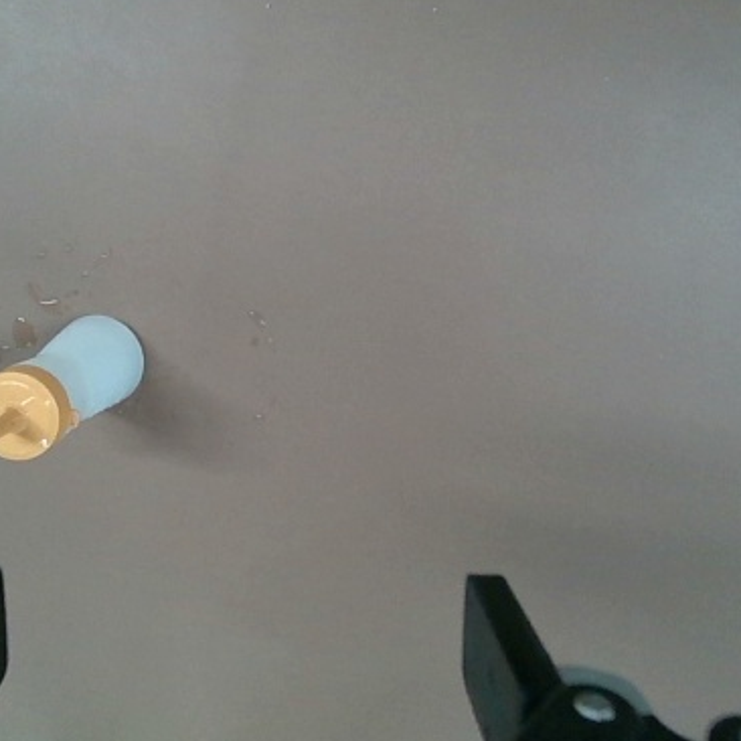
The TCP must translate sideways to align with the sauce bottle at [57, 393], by 12.2 centimeters to the left.
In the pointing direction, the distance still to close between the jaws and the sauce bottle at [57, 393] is 28.8 centimeters.
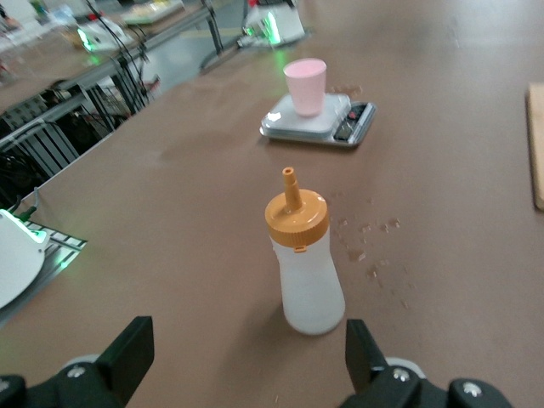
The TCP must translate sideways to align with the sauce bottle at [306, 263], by 4.0 centimeters to the right.
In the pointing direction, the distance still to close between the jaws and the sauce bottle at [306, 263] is 12.5 centimeters.
